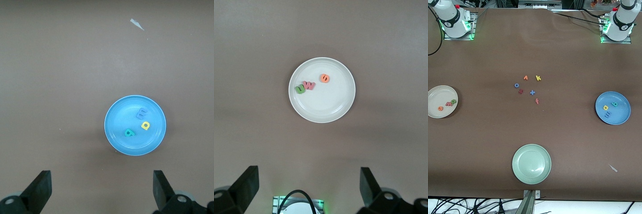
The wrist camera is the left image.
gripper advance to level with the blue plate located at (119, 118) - 412 mm
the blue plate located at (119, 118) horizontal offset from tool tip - 29 mm to the right
